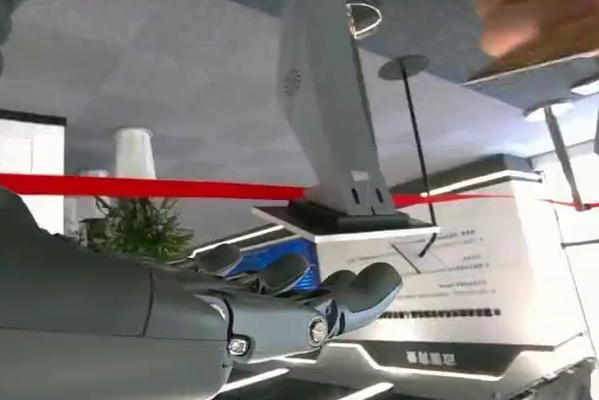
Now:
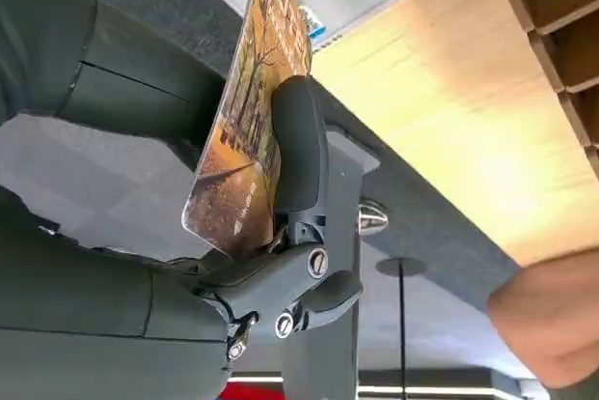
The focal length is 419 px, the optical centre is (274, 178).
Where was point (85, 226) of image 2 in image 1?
[90, 113]
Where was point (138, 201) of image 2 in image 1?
[130, 68]
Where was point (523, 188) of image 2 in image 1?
out of view
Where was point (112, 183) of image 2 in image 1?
[98, 54]
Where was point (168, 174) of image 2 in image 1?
[149, 27]
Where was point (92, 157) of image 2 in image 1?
[68, 30]
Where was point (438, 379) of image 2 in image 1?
[456, 175]
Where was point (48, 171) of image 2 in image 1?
[32, 60]
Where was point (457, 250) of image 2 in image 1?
[456, 32]
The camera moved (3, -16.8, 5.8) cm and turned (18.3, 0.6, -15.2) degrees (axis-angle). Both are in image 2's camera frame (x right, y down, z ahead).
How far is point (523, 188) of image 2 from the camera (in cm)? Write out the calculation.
Same point in image 1: out of view, so can't triangulate
Estimated depth ~ 34.9 cm
